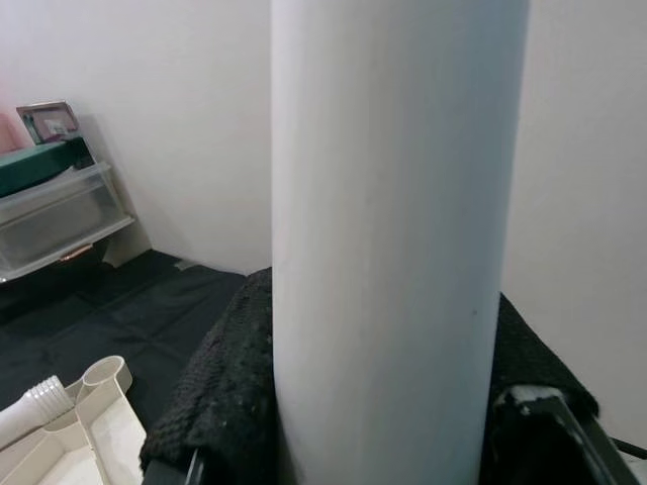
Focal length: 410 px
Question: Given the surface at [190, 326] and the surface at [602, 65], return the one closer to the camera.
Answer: Pretty sure it's the surface at [602, 65].

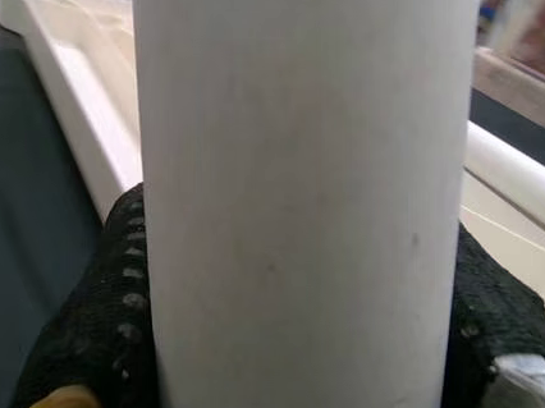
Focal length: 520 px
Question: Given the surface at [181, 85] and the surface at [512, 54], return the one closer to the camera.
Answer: Pretty sure it's the surface at [181, 85].

